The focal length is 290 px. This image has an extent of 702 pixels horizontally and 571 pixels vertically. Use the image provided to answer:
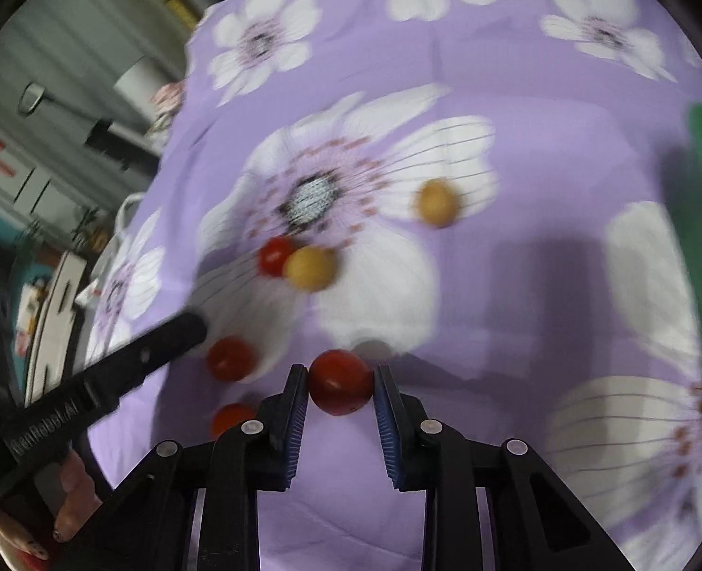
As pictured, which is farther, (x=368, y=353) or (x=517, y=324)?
(x=368, y=353)

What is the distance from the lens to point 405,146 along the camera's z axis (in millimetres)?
172

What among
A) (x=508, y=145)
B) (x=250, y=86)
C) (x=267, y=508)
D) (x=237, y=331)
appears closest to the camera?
(x=267, y=508)

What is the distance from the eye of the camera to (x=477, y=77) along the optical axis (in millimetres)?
191

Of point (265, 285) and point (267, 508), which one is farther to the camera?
point (265, 285)

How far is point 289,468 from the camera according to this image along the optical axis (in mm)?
65

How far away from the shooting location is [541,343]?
10.9 centimetres

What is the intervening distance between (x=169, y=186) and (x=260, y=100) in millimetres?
177

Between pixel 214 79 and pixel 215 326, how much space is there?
1.783 ft

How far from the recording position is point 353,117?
192 millimetres

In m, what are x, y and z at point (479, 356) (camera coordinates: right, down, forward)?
(0.059, 0.032, 0.121)

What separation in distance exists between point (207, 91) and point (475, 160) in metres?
0.566

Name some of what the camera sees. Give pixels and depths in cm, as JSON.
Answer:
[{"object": "red cherry tomato", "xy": [340, 391], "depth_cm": 10.8}]

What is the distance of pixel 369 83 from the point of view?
0.791 feet

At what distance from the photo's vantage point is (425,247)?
157mm

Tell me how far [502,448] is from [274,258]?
0.153 metres

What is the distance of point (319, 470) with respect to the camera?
0.123 metres

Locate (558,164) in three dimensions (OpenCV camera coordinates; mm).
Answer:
(120, -71, 125)
